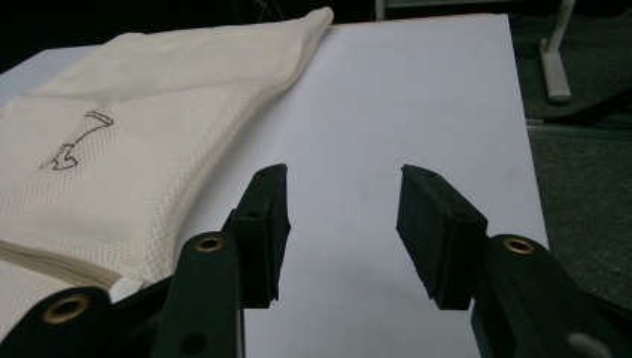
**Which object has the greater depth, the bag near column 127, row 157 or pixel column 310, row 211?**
The bag near column 127, row 157

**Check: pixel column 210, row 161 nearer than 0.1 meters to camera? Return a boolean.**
False

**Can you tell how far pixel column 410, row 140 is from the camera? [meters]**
0.247 meters

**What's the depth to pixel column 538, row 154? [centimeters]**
110.1 centimeters

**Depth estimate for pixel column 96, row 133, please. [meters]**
0.313 meters

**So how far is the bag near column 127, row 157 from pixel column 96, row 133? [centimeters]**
5.5 centimeters

